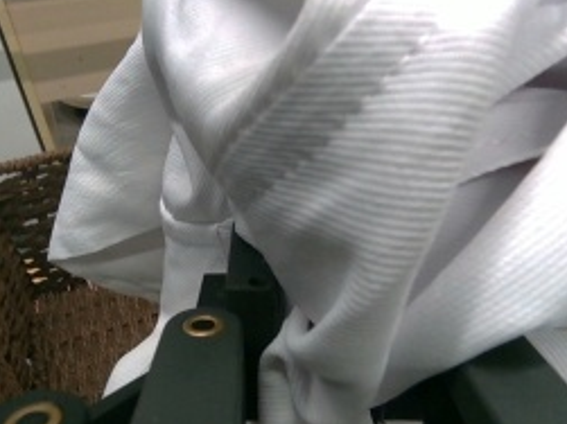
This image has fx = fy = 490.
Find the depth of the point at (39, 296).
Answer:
Approx. 37.3 centimetres.
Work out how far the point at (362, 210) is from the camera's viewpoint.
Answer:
Approx. 6.1 centimetres.
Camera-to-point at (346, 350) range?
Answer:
Approx. 6.8 centimetres.
